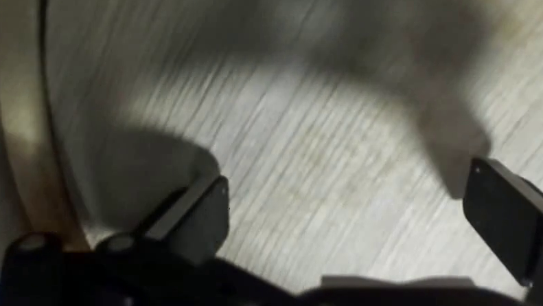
1. Tell me how far into the scene the spot at (94, 40) sits, measured from the camera. A rough figure will do.
It's roughly 12 centimetres from the lens.
2. Tell me how far into the scene the spot at (458, 235) sits, measured from the camera. A rough figure will do.
It's roughly 17 centimetres from the lens.
3. Tell me how far into the scene the spot at (105, 13) sits, measured from the camera. A rough figure will do.
It's roughly 12 centimetres from the lens.
4. Tell me how far into the scene the spot at (50, 115) sits, measured from the camera. A rough figure will do.
It's roughly 13 centimetres from the lens.
5. Tell me how far into the scene the spot at (145, 130) sits, measured from the camera. A rough figure will do.
It's roughly 14 centimetres from the lens.
6. Tell me how far into the scene the spot at (42, 34) sits, measured from the camera. A rough figure will do.
It's roughly 12 centimetres from the lens.
7. what depth is the spot at (44, 130) at
A rough figure will do.
Estimated at 13 centimetres.
